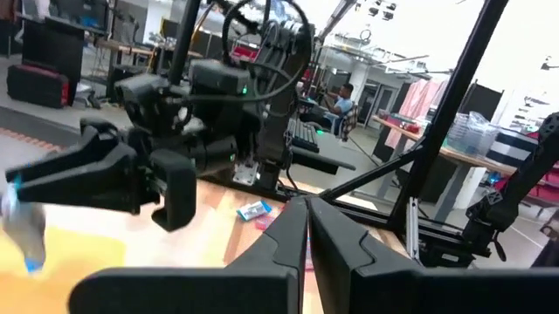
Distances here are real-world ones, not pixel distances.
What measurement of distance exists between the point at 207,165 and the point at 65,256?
0.198 m

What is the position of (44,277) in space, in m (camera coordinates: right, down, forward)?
(-0.275, 0.137, 0.325)

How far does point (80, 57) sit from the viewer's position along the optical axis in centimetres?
350.9

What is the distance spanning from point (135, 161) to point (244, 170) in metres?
0.553

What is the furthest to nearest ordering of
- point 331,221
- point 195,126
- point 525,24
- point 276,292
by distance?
point 525,24
point 195,126
point 331,221
point 276,292

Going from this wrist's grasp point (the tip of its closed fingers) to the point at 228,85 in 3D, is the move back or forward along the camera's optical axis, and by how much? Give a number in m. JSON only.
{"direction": "forward", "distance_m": 0.182}

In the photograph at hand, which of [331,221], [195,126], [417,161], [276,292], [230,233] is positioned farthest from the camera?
[417,161]

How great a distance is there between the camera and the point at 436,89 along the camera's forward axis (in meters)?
3.748

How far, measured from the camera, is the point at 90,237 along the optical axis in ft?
1.054

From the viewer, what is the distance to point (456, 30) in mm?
4340

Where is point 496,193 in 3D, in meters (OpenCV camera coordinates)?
(0.551, 0.086, 0.720)

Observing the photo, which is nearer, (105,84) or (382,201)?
(382,201)

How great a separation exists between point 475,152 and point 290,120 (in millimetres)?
1850

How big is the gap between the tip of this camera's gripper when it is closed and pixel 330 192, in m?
0.632

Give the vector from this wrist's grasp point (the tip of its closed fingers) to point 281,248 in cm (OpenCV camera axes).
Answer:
(-1.0, 0.2, -4.3)

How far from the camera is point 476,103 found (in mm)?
3314

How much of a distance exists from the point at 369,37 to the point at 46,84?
455.4 centimetres

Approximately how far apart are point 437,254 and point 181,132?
29.49 inches

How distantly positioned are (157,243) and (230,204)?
20.8 cm

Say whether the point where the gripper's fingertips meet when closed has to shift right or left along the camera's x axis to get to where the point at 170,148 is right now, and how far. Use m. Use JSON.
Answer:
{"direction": "left", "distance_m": 0.119}

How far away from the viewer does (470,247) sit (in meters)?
0.755

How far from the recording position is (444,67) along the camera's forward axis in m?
4.518

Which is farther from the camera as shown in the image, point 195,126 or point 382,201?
point 382,201

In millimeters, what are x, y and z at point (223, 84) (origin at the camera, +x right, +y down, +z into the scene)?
(-60, -78, 290)

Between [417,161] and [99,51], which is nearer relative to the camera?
[417,161]

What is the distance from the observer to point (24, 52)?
10.848 feet

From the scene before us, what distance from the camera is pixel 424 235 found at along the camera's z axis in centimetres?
75.0
